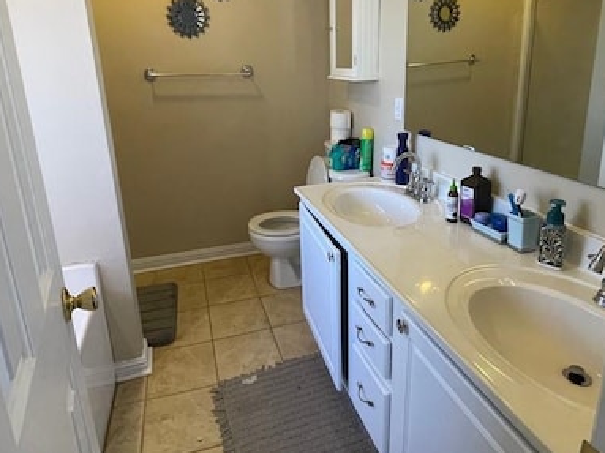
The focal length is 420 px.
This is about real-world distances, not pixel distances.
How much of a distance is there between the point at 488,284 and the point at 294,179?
2.04m

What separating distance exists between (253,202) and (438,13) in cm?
182

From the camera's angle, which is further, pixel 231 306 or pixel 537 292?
pixel 231 306

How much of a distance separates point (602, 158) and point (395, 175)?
0.94 metres

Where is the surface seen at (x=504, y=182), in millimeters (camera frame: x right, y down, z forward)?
(691, -162, 1447)

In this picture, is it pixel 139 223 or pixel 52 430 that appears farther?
pixel 139 223

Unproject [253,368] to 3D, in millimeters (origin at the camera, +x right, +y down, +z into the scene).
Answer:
(-228, 639, 2065)

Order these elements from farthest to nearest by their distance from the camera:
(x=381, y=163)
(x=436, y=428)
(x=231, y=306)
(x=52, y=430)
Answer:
(x=231, y=306) → (x=381, y=163) → (x=436, y=428) → (x=52, y=430)

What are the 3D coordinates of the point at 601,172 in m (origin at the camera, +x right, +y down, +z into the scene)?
(0.78, -0.15, 1.10)

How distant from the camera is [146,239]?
2885 millimetres

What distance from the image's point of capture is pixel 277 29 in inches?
102

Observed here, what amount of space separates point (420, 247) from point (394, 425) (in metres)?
0.53

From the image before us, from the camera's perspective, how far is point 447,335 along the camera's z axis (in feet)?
3.14

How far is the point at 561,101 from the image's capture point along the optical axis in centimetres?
118

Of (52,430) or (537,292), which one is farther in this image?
(537,292)

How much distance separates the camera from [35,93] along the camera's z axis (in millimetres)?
1498

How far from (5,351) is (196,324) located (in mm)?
1923

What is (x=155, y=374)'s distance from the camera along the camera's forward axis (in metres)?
2.05

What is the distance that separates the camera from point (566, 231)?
1.20 metres

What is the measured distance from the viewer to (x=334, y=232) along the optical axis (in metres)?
1.55

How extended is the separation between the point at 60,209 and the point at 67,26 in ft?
2.31

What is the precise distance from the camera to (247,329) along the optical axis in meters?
2.33

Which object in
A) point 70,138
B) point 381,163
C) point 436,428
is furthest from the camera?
point 381,163
